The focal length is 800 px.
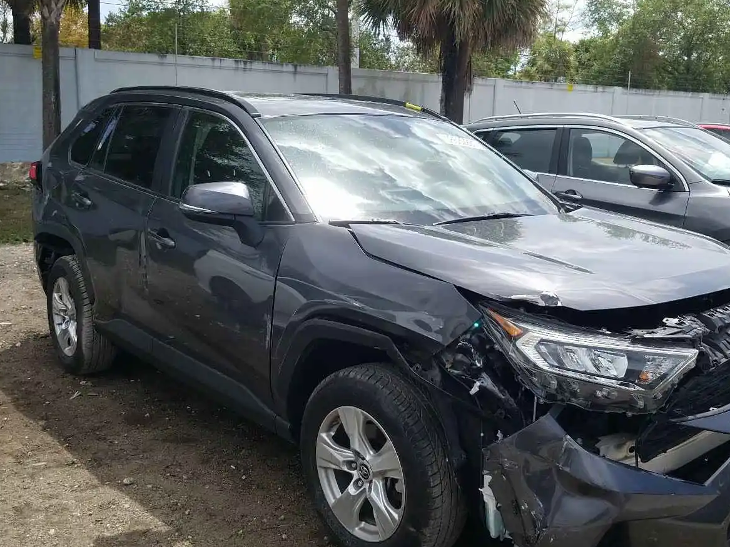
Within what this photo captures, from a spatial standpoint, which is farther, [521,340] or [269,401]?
[269,401]

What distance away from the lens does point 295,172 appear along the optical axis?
3.39 m

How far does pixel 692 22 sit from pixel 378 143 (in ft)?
90.3

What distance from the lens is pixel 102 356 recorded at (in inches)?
193

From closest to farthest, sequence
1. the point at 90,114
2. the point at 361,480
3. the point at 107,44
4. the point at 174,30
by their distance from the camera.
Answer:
the point at 361,480, the point at 90,114, the point at 174,30, the point at 107,44

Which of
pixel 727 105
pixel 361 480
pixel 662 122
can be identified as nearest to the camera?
pixel 361 480

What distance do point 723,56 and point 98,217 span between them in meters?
28.2

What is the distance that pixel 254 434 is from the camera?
423cm

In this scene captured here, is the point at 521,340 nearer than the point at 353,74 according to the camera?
Yes

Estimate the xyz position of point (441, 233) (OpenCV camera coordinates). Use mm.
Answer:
(298, -154, 3097)

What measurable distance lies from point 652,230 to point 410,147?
118cm

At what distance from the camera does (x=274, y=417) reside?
332 centimetres

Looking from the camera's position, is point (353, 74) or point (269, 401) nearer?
point (269, 401)

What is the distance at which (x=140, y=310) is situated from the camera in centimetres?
413

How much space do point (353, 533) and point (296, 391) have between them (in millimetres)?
594

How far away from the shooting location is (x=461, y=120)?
18051 mm

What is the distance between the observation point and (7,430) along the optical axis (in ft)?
14.1

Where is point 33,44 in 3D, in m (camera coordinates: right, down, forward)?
(-6.49, -4.50, 16.22)

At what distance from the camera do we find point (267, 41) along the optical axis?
20810 millimetres

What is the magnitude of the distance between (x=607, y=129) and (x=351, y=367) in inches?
168

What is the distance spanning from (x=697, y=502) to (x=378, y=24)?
15424 mm

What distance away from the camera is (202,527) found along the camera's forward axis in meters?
3.31

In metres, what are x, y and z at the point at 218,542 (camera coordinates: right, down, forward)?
(-0.58, 1.06, 3.19)
